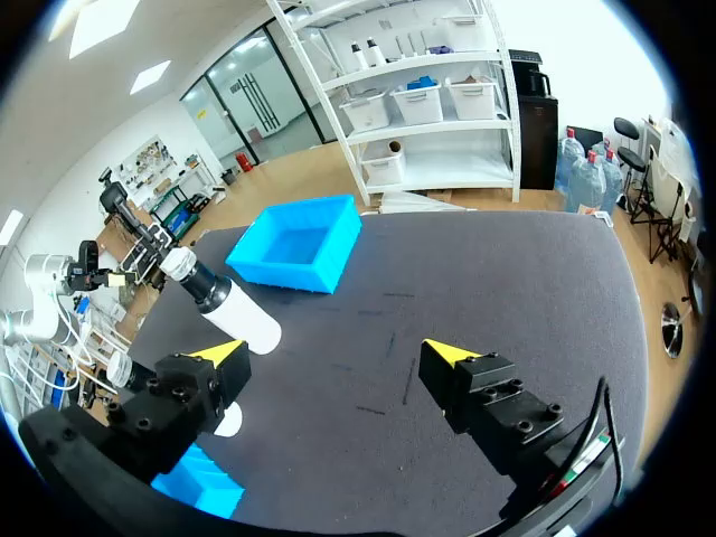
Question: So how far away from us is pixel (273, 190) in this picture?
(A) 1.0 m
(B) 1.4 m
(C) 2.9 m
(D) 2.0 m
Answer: C

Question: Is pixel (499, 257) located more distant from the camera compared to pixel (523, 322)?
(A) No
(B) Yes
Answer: B

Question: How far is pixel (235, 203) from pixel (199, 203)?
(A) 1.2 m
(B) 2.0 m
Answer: A

